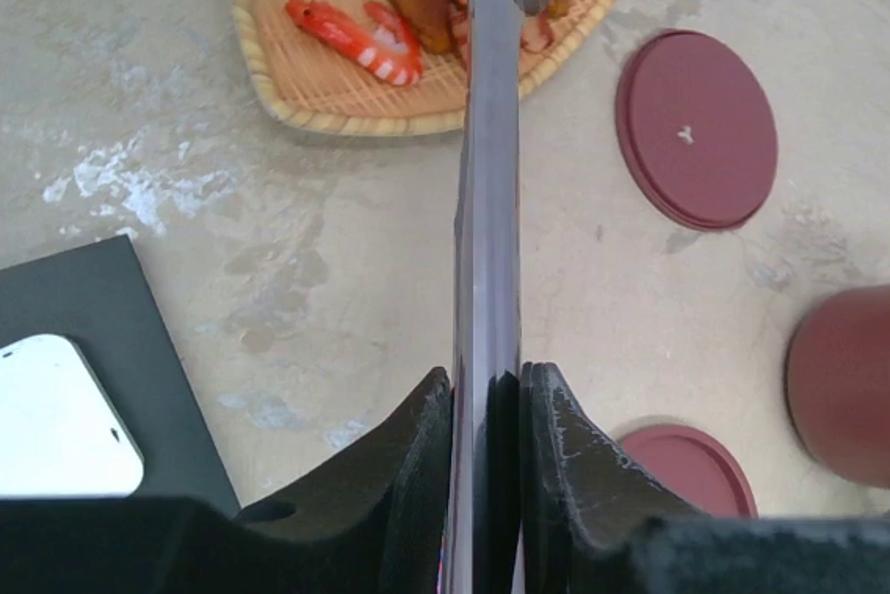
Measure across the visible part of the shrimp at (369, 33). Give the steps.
Physical size ~ 6.1 cm
Edge pixels: (316, 0), (422, 67)
Size in pixels = sqrt((422 - 316)**2 + (67 - 0)**2) = 125 px
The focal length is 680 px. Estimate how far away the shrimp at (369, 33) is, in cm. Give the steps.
Distance = focal length * physical size / size in pixels = 680 * 6.1 / 125 = 33.2 cm
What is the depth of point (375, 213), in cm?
36.2
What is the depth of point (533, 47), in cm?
39.2
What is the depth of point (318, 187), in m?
0.350
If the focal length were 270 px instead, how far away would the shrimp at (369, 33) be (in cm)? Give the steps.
Distance = focal length * physical size / size in pixels = 270 * 6.1 / 125 = 13.2 cm
